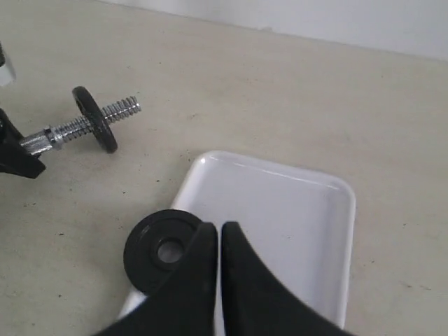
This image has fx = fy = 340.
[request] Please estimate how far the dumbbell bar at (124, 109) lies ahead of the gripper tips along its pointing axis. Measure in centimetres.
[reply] Approx. 32.1 centimetres.
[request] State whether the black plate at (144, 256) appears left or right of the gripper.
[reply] Confirmed: left.
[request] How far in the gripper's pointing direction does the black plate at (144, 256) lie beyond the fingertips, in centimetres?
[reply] 18.6 centimetres more.
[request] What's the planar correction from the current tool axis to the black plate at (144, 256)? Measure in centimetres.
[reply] Go 7.5 centimetres to the left and 14.5 centimetres down.
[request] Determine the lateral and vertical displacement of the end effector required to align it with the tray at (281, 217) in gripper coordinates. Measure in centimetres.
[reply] In gripper coordinates, pointing the fingers straight at the tray at (281, 217) calls for a shift of 7.0 centimetres to the right and 13.5 centimetres down.
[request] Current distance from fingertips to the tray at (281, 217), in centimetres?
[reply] Around 28.5 centimetres to the tray at (281, 217).
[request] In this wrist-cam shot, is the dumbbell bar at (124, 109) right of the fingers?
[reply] No
